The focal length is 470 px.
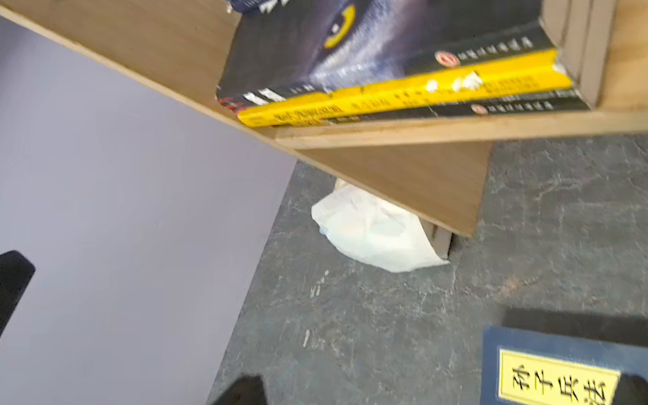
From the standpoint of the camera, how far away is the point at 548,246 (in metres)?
0.355

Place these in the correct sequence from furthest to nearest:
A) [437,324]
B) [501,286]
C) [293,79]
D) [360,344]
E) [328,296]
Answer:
[328,296], [360,344], [437,324], [501,286], [293,79]

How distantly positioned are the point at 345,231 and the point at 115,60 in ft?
0.877

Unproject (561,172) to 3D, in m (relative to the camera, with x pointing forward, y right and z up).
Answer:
(0.363, 0.200, 0.022)

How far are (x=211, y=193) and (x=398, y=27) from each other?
0.583 metres

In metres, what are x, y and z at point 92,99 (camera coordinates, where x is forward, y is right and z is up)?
(0.633, -0.268, 0.120)

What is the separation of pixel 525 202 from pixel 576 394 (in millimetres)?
148

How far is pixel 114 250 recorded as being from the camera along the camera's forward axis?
666mm

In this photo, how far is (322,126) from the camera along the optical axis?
263mm

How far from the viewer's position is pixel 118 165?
657 mm

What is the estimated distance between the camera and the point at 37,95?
0.606 m

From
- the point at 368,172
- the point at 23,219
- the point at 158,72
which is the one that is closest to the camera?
the point at 158,72

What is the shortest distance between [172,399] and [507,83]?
687 millimetres

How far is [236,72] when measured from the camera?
269 millimetres

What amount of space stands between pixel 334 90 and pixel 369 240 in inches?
10.36

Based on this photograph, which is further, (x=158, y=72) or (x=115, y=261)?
(x=115, y=261)

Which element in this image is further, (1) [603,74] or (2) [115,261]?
(2) [115,261]

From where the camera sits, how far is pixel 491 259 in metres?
0.398

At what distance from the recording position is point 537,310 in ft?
1.152

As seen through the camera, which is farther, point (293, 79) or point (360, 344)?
point (360, 344)

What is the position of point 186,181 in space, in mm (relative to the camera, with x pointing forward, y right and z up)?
(698, -176, 32)

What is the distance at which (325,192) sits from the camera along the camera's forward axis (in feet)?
2.075

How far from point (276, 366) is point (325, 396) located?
100 mm
